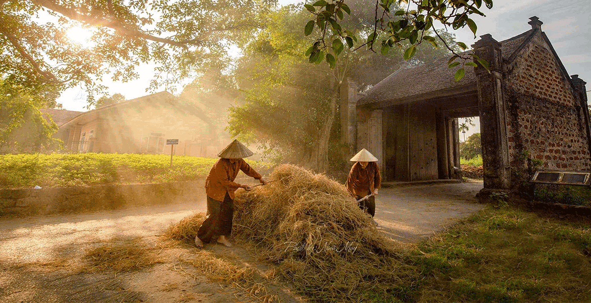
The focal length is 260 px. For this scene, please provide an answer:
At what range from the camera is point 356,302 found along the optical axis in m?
2.59

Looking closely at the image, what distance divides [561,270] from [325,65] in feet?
34.5

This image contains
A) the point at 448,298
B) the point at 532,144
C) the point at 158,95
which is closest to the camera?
the point at 448,298

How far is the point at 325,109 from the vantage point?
40.6 feet

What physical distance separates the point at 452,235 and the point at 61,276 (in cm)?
567

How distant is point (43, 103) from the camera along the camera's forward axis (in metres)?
9.42

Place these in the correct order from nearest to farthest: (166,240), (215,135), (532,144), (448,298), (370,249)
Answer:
(448,298)
(370,249)
(166,240)
(532,144)
(215,135)

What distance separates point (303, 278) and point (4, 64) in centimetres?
1047

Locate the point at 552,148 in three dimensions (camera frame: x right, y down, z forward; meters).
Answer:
(9.12, -0.12, 9.23)

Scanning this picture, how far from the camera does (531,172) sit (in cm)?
813

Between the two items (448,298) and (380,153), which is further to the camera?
(380,153)

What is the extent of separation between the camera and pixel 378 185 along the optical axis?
16.9ft

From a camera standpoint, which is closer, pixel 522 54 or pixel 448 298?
pixel 448 298

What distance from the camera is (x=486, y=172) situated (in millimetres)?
7980

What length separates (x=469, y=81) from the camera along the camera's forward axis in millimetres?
8875

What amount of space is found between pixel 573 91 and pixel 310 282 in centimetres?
1412

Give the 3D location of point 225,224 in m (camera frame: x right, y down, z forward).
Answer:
(-1.15, 1.20, 4.25)

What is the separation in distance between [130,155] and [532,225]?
574 inches

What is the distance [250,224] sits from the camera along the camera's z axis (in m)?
4.39

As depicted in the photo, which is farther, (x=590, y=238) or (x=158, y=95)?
(x=158, y=95)

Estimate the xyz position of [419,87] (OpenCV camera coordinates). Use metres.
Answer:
(5.22, -2.72, 11.02)

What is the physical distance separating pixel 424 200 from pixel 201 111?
21.9 meters

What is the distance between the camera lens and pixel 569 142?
9.91 meters
